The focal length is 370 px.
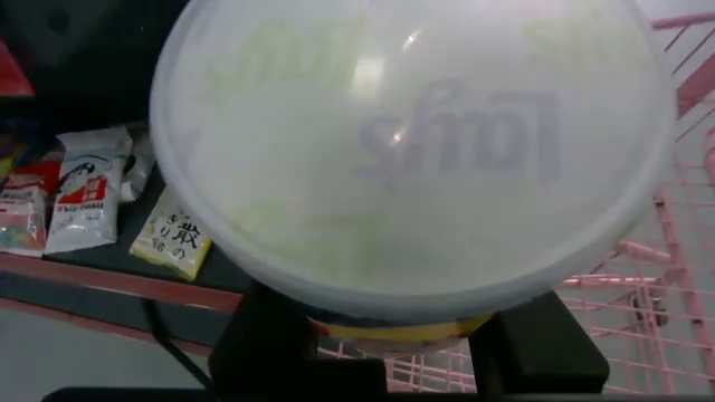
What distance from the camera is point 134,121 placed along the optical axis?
73.4 centimetres

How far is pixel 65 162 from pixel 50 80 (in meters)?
0.168

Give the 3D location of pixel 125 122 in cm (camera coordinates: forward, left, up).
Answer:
(74.4, 46.4, 17.0)

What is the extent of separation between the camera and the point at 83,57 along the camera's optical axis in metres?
0.612

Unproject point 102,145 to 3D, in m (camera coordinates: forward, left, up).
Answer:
(0.646, 0.444, 0.106)

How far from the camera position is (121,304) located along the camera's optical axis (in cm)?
101.1

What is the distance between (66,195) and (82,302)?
582 millimetres

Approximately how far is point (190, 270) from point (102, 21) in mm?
391

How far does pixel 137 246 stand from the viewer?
1.821 feet

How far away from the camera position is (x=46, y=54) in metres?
0.620

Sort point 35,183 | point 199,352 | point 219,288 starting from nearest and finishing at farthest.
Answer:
point 219,288 → point 35,183 → point 199,352

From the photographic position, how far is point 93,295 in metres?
1.047

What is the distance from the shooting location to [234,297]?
1.679 ft

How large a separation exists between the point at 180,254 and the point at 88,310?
28.25 inches

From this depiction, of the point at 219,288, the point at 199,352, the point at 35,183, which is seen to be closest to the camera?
the point at 219,288

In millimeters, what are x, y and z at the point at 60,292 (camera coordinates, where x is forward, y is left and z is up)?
(1076, 857, -250)

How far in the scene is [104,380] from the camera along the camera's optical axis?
102.1cm

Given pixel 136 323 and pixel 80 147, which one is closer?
pixel 80 147

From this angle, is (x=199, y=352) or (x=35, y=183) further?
(x=199, y=352)

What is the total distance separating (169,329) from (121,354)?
21.3 cm

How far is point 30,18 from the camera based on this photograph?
559 millimetres

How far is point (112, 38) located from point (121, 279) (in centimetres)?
37.3

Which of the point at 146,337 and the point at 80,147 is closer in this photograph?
the point at 80,147
